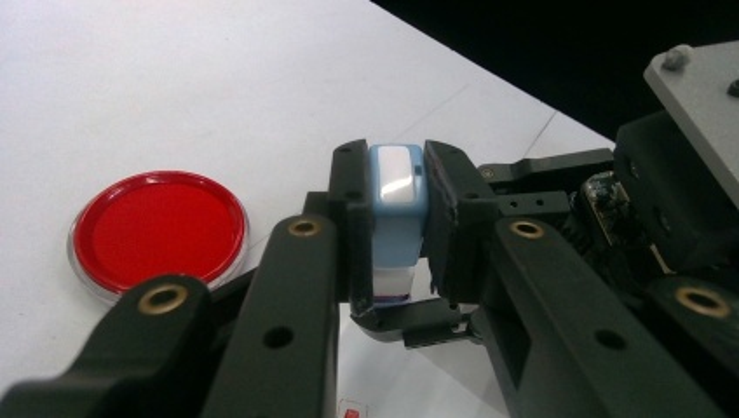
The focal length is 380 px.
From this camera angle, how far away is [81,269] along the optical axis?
16.3cm

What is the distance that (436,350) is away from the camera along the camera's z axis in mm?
201

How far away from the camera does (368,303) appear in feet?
0.308

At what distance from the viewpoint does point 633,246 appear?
12.8cm

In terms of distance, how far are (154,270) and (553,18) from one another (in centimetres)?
71.2

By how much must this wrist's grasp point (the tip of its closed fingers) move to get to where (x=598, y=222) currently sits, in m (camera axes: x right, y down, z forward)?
(0.078, 0.009, 0.028)

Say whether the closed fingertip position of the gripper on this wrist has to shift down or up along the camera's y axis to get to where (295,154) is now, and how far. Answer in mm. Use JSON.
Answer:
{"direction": "up", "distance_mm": 34}

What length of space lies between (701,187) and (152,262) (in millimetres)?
205

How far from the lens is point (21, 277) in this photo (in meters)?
0.167

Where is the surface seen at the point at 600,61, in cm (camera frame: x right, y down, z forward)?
(39.7, -25.4, 64.6)

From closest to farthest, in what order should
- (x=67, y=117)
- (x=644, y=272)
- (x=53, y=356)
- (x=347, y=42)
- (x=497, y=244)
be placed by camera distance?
(x=497, y=244) < (x=644, y=272) < (x=53, y=356) < (x=67, y=117) < (x=347, y=42)

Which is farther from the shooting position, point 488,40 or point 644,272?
point 488,40

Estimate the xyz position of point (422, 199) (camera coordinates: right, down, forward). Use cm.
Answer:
(1.4, -0.3, 10.1)

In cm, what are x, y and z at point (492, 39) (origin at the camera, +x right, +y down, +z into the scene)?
(22.9, -31.8, 70.4)

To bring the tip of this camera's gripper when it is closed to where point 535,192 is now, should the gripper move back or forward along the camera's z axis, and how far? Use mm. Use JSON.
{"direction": "forward", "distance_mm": 51}

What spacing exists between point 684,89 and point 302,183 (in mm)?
200

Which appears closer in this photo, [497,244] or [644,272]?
[497,244]

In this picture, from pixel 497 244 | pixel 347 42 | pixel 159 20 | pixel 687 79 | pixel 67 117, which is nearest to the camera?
pixel 497 244

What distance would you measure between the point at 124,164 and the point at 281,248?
19.8 centimetres

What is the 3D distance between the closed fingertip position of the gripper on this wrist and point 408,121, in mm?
239

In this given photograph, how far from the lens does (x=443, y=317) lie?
0.134m

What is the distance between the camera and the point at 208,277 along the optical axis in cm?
17.6

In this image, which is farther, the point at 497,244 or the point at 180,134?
the point at 180,134

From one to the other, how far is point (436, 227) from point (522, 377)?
0.130 feet

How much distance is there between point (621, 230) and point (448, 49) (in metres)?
0.380

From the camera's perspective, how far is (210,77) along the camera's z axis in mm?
295

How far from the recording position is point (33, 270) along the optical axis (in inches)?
6.72
